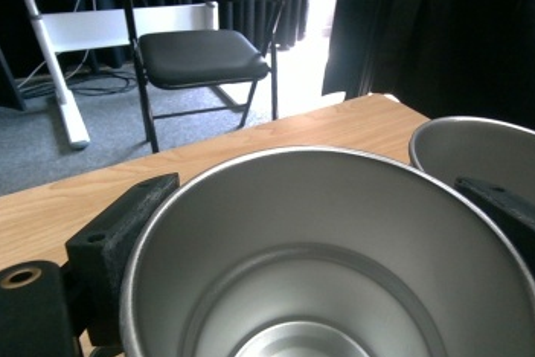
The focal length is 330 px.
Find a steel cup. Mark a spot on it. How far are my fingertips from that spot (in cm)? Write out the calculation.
Where the fingertips would meet: pixel (311, 205), depth: about 11.4 cm
Steel cup: pixel (326, 267), depth: about 9.4 cm
Forward = object depth - fingertip depth = 9.4 - 11.4 = -2.0 cm
Right of the fingertips: about 0.3 cm
Down from the fingertips: about 1.6 cm
Total distance = sqrt(forward^2 + right^2 + down^2) = sqrt((-2.0)^2 + 0.3^2 + 1.6^2) = 2.6 cm
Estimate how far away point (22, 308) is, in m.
0.05
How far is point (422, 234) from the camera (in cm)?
8.0
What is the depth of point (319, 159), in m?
0.08
